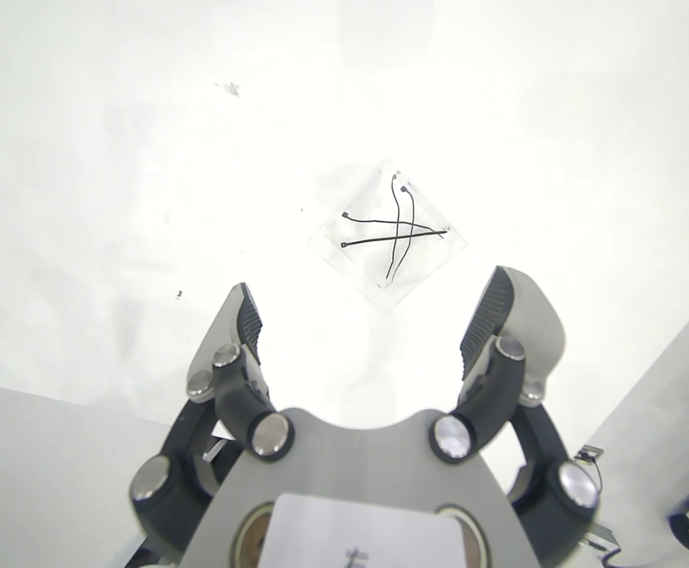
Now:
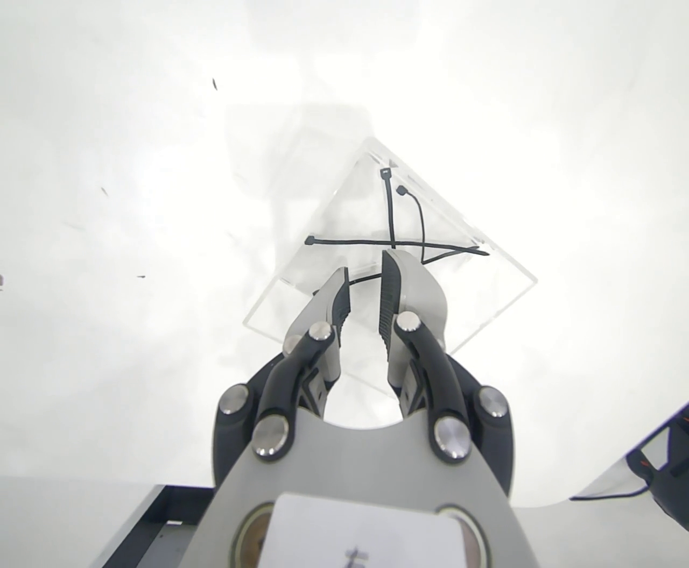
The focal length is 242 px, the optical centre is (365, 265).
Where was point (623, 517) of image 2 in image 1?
out of view
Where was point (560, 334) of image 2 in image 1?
hidden
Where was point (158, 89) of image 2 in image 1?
[277, 211]
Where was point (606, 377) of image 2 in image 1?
hidden
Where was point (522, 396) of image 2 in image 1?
hidden
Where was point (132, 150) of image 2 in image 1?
[259, 235]
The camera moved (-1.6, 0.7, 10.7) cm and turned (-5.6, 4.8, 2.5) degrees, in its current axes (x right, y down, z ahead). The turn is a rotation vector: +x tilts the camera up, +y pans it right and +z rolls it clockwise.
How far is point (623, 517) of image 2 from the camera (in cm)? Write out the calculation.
Match in image 1: out of view, so can't triangulate
Estimated depth: about 183.0 cm
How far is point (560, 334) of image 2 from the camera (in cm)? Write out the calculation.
Match in image 1: hidden, so can't triangulate
Estimated depth: about 17.3 cm
